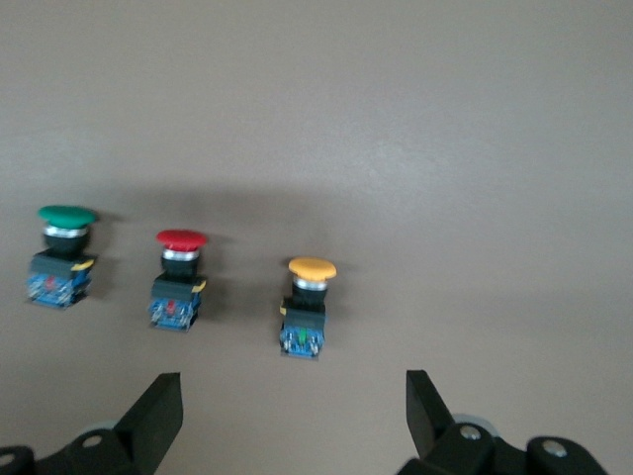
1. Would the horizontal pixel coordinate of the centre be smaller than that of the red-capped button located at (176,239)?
No
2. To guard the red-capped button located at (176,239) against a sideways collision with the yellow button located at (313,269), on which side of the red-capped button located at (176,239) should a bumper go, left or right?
Right
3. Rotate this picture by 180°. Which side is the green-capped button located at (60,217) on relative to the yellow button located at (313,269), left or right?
Right
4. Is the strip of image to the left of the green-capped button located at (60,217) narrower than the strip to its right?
Yes
